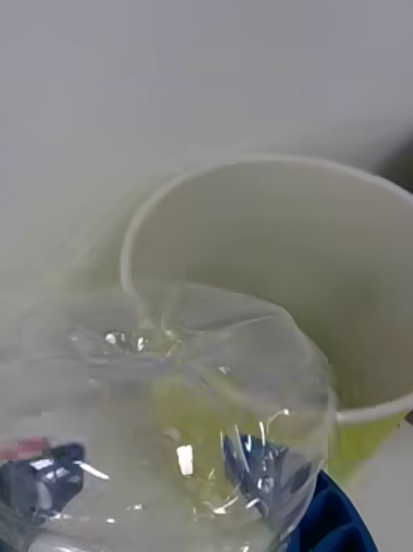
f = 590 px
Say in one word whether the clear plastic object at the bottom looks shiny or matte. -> shiny
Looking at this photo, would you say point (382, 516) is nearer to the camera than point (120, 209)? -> No.
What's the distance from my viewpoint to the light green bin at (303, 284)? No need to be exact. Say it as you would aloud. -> Eighteen inches.
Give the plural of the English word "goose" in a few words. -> the plural is geese
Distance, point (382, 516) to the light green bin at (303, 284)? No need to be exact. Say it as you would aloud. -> Eight inches.
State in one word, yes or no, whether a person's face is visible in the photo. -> no
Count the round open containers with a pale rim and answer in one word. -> one
